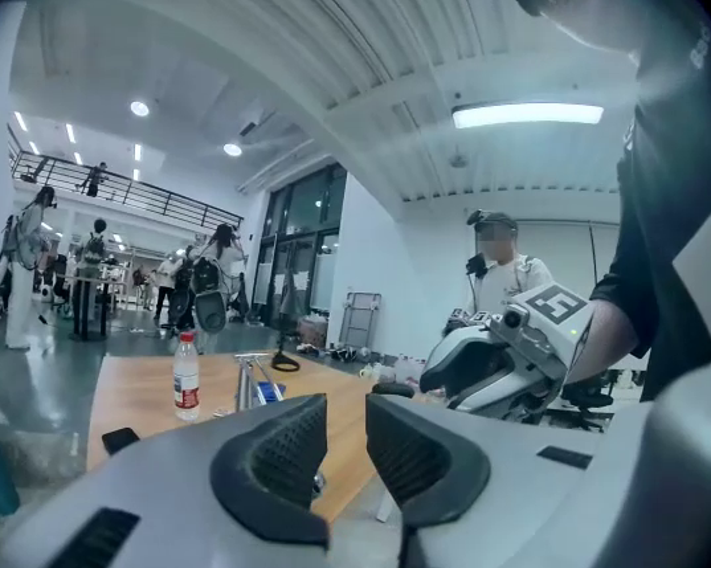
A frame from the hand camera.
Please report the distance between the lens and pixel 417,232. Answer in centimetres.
306.1 centimetres.
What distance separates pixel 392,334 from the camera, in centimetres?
302.1 centimetres.
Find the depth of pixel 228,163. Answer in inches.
186.9 inches.
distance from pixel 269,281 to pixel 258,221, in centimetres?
183.1 centimetres.
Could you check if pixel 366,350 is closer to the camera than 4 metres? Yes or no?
Yes.
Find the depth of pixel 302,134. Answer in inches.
153.9 inches.
